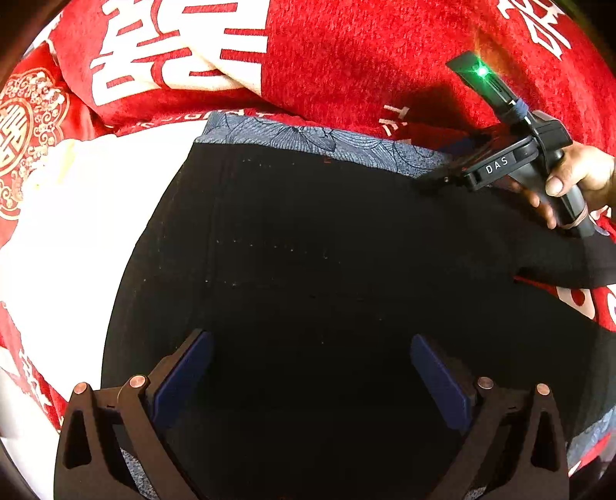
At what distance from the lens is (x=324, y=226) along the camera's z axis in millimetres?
158

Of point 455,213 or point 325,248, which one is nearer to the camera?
point 325,248

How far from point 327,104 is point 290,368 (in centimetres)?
29.8

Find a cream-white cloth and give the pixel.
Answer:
(77, 231)

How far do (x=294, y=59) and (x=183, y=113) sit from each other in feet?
0.624

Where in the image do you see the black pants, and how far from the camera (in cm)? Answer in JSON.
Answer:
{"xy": [308, 250], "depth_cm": 14.9}

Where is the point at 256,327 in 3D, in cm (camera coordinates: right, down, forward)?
(-2.9, 3.6, 12.6)

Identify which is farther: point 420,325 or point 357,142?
point 357,142

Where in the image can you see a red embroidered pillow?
[24,134]

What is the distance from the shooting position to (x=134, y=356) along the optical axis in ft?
0.370

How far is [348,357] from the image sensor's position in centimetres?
12.1

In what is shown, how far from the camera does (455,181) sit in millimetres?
169

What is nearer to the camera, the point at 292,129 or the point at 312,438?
the point at 312,438

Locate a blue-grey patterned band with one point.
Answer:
(308, 140)

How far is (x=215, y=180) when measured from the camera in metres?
0.176

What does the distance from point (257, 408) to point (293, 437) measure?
0.082ft

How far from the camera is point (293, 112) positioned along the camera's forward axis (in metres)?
0.272

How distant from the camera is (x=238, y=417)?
10.3cm

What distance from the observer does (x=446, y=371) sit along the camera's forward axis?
0.241ft

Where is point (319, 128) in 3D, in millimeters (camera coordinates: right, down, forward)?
(11, -141, 223)

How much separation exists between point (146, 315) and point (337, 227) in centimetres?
14.1
